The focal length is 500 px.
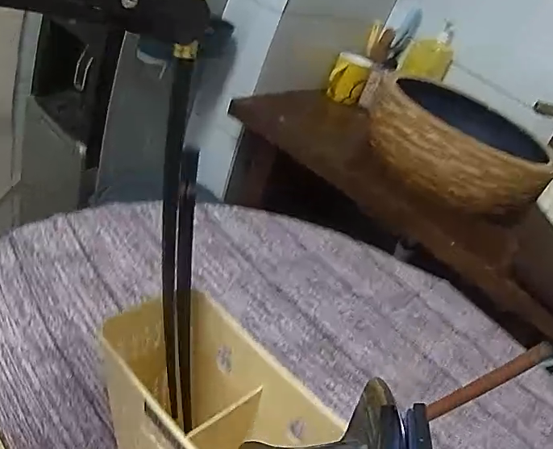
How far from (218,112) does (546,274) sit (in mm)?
763

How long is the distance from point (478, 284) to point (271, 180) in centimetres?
46.6

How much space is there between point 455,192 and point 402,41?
1.774 ft

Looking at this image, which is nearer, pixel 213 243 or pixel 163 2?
pixel 163 2

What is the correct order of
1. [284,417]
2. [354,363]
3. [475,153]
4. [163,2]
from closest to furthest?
1. [163,2]
2. [284,417]
3. [354,363]
4. [475,153]

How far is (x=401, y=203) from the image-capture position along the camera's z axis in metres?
0.800

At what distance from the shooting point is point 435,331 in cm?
54.7

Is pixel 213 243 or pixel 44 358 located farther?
pixel 213 243

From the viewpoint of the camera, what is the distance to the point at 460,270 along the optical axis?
734 mm

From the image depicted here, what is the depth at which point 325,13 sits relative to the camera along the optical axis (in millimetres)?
1012

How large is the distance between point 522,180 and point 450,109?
31.5cm

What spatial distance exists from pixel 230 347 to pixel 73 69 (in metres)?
0.965

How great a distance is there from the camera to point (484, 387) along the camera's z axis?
192 mm

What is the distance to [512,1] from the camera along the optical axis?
982 mm

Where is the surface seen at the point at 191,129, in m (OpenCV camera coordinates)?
(-0.209, -0.227, 1.168)

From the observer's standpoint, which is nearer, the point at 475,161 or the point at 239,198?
the point at 475,161

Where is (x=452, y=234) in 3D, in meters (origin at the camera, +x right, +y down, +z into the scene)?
(0.281, 0.013, 0.763)

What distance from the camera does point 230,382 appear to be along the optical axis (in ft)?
0.923

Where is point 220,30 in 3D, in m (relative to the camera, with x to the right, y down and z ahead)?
(-0.127, -0.387, 0.943)

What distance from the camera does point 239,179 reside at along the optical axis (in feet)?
3.719

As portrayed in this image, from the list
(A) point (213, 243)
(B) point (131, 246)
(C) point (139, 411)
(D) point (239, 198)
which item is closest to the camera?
(C) point (139, 411)

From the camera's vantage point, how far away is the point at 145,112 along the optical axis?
1.034 m

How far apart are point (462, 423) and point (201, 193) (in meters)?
0.838
